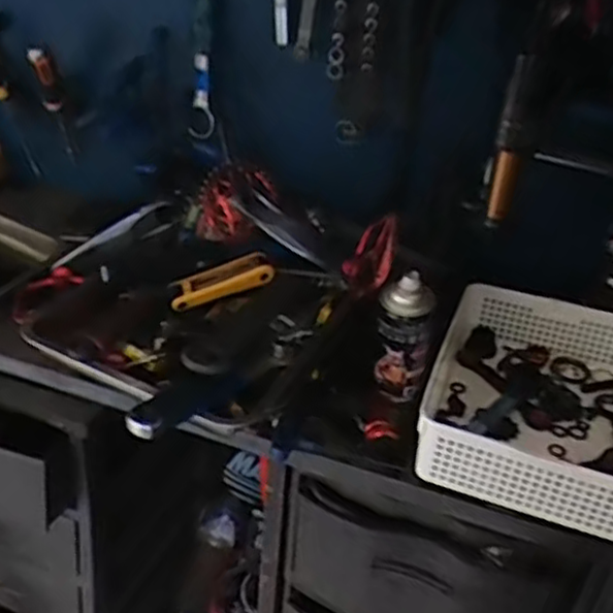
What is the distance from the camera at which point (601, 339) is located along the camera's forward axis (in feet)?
3.105

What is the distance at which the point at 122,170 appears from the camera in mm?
1190

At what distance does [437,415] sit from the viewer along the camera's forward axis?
2.810 ft

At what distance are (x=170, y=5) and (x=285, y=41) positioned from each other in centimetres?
18.1

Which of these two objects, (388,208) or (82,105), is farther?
(82,105)

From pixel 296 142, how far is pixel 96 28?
1.160 ft

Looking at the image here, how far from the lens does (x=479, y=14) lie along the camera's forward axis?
83.6 cm

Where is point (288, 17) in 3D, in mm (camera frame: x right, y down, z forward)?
(-24, -394, 982)

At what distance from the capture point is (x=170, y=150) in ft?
3.633

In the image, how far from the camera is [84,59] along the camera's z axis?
1.148 meters

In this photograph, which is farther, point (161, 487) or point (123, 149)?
point (161, 487)

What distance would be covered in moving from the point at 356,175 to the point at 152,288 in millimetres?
345

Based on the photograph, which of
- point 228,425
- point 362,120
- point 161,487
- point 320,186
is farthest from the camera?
point 161,487

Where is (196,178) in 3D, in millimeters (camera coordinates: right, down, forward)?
(-171, -200, 1131)

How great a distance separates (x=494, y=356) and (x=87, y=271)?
0.577 m

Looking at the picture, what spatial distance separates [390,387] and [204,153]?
48.4 cm

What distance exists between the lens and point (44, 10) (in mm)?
1116

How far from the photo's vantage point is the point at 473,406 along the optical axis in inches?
34.37

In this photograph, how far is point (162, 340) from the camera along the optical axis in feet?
2.686

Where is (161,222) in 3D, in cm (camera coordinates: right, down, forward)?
(-21.6, -12.6, 108.6)

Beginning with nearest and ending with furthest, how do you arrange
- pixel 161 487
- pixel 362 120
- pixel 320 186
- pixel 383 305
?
pixel 383 305 < pixel 362 120 < pixel 320 186 < pixel 161 487

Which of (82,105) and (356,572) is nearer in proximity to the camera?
(356,572)

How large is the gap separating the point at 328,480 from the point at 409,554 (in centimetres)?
12.5
